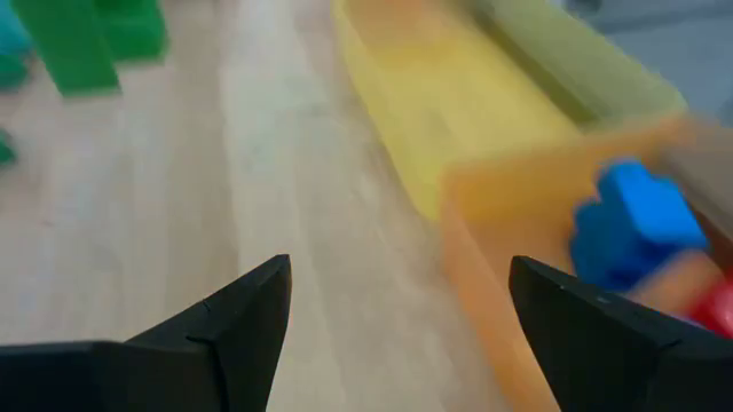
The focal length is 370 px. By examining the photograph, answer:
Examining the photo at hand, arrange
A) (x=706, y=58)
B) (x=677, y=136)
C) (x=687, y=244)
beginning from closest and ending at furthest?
(x=687, y=244) → (x=677, y=136) → (x=706, y=58)

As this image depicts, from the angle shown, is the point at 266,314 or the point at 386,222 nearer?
the point at 266,314

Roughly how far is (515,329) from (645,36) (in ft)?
8.759

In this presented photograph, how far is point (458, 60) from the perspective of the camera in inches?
15.23

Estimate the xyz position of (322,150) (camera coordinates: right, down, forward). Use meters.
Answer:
(-0.038, -0.048, 0.309)

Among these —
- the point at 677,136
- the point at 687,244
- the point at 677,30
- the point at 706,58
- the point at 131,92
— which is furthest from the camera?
the point at 677,30

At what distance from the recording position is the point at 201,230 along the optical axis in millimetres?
260

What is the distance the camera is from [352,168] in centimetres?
29.6

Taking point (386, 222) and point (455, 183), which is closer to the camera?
point (455, 183)

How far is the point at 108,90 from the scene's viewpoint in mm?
360

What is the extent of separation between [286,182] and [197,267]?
0.089 m

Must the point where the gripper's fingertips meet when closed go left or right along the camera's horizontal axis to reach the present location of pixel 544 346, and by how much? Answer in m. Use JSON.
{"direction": "right", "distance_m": 0.032}

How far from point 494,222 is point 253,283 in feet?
0.676

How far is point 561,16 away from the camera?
0.316 metres

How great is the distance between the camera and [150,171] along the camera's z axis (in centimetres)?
29.4

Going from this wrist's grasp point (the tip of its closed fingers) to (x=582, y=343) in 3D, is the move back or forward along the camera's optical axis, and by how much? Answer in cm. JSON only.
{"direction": "back", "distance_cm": 3.4}

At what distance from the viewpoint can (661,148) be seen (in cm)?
24.8

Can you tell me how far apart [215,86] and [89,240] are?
18.6cm

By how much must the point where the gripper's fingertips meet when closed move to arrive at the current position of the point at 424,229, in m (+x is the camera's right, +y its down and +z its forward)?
(0.029, -0.003, 0.151)

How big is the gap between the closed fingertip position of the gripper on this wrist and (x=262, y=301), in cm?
4.4

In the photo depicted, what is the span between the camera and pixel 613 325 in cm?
6.7

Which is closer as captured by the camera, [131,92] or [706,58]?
[131,92]

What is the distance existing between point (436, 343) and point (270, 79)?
0.295 metres

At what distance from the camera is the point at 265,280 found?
0.283ft

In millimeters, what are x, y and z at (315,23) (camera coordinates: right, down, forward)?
(-63, -221, 441)

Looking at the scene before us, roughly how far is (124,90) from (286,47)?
0.170m

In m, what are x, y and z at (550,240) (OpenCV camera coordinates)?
(0.125, 0.023, 0.253)
